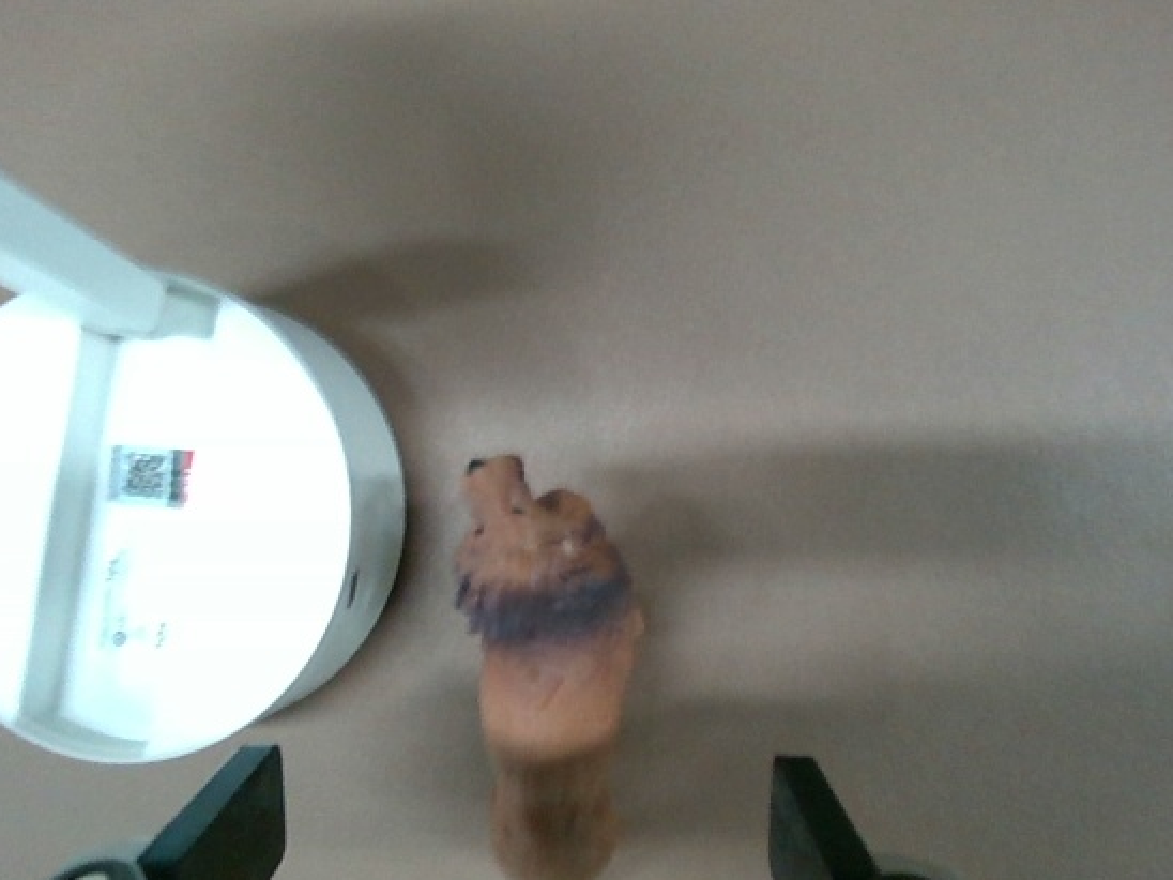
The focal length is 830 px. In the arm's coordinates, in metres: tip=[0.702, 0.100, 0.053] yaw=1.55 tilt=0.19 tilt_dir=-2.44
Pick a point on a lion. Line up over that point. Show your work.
Lion: at (546, 596)
Spot straight below the gripper: (530, 798)
Error right in the image ≈ 0.008 m
Error up in the image ≈ 0.042 m
Image right, in the arm's axes = (cos(yaw), sin(yaw)) = (cos(1.55), sin(1.55)) = (0.021, 1.000)
Image up, in the arm's axes = (-sin(yaw), cos(yaw)) = (-1.000, 0.021)
Move = error right × image right + error up × image up = 0.008 × (0.021, 1.000) + 0.042 × (-1.000, 0.021) = (-0.042, 0.009) m
Target = tip + move = (0.702, 0.100) + (-0.042, 0.009) = (0.660, 0.109) m
Distance to move = √((-0.042)² + 0.009²) = 0.043 m
Already lined up (within 0.02 m)? 0.043 ≥ 0.02, so no
